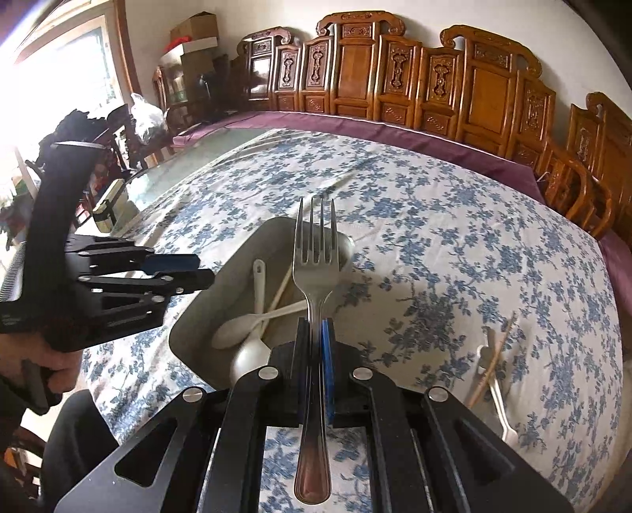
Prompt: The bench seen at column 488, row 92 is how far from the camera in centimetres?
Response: 67.4cm.

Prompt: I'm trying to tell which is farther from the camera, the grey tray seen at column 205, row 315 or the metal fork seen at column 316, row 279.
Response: The grey tray.

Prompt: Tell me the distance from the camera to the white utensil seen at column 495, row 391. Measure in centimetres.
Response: 17.8cm.

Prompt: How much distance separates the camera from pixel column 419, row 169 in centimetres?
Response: 47.7cm.

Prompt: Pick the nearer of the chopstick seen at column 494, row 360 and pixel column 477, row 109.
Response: The chopstick seen at column 494, row 360.

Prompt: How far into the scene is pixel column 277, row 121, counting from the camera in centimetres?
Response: 115.4cm.

